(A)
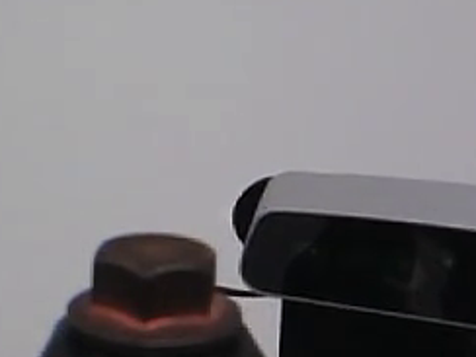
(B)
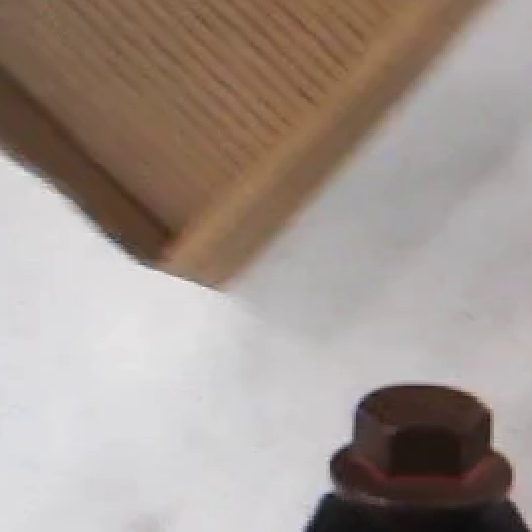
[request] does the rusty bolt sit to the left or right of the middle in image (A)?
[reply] Left
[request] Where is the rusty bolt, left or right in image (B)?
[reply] Right
